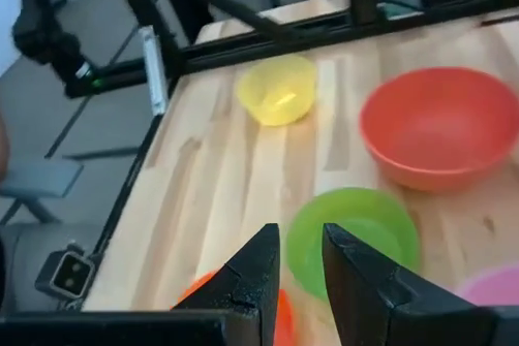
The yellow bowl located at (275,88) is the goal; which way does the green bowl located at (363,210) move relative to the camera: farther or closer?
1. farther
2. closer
1
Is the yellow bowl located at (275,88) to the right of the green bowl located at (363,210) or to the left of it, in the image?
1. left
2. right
1
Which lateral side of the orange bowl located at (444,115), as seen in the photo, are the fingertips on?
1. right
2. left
2
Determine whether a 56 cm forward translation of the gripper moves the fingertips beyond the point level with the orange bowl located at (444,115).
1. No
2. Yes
2
